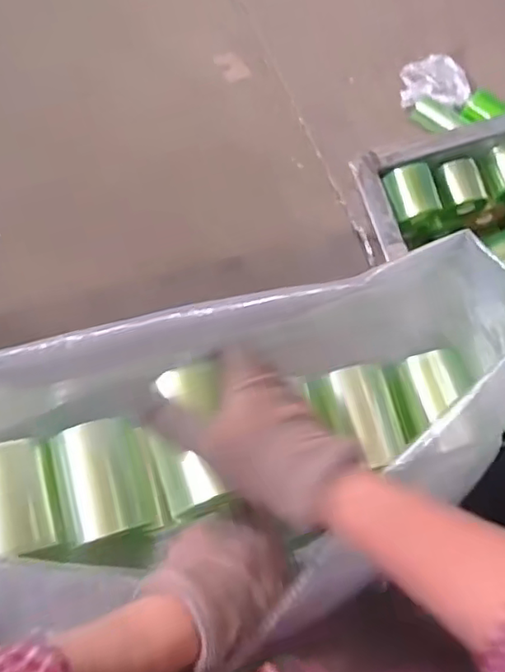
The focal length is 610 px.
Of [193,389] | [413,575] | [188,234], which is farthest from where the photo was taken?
[188,234]

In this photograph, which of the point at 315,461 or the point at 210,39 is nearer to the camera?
the point at 315,461

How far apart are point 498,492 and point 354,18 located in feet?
3.245

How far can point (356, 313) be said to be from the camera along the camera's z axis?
53.5 centimetres

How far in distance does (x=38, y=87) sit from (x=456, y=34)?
79.0cm

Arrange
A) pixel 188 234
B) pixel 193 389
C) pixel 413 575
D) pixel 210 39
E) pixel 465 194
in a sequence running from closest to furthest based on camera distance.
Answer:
pixel 413 575
pixel 193 389
pixel 465 194
pixel 188 234
pixel 210 39

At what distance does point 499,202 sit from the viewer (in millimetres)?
846

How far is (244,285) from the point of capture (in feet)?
3.118

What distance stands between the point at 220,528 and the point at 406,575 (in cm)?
12.5

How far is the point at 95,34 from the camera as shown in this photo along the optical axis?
3.583ft

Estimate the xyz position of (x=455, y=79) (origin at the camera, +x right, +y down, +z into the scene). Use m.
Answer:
(0.365, -0.464, 1.073)

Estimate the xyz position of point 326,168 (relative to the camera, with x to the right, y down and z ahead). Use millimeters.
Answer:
(129, -291, 1040)

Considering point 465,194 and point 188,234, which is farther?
point 188,234

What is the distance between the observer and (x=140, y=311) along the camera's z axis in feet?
2.992

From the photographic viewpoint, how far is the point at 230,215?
99.7cm

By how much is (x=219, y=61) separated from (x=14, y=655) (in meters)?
1.018

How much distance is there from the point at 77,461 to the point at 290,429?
20.6 centimetres

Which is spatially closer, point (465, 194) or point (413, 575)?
point (413, 575)

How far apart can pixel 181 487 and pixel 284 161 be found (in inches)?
30.69

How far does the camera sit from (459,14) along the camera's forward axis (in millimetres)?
1165

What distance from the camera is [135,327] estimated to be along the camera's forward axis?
37.3 centimetres

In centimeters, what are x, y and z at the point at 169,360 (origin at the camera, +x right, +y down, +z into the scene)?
(-5.2, 1.4, 39.0)

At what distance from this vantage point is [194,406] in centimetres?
39.0
